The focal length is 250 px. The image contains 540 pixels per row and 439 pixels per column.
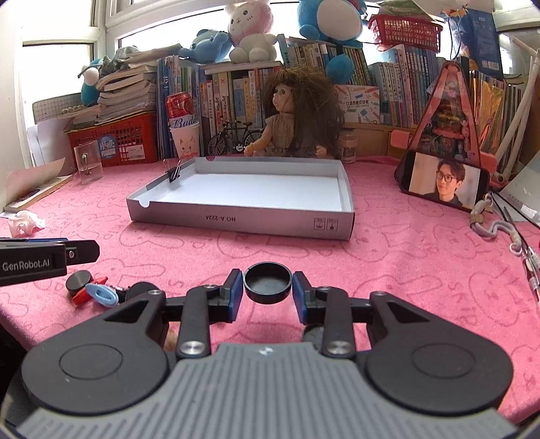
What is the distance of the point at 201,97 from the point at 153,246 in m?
0.502

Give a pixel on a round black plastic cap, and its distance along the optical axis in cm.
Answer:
(267, 282), 15.2 cm

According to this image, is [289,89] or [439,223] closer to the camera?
[439,223]

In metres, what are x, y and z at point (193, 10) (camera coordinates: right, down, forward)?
(-0.259, -0.721, 0.641)

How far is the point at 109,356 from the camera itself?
4.6 cm

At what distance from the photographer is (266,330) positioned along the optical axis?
0.175m

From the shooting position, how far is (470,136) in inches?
12.49

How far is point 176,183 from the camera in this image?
0.444 m

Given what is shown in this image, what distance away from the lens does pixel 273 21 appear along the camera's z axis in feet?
1.880

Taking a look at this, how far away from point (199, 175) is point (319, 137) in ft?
0.843

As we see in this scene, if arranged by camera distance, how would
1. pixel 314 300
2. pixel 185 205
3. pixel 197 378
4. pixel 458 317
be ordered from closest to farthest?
1. pixel 197 378
2. pixel 314 300
3. pixel 458 317
4. pixel 185 205

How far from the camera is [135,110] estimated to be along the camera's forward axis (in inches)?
23.13

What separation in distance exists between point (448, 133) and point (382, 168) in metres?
0.196

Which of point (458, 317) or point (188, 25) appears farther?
point (188, 25)

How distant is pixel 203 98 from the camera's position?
24.55 inches

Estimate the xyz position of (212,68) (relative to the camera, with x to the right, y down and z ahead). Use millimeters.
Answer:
(-148, -396, 583)

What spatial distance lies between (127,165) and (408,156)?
739 mm

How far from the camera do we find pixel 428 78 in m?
0.502
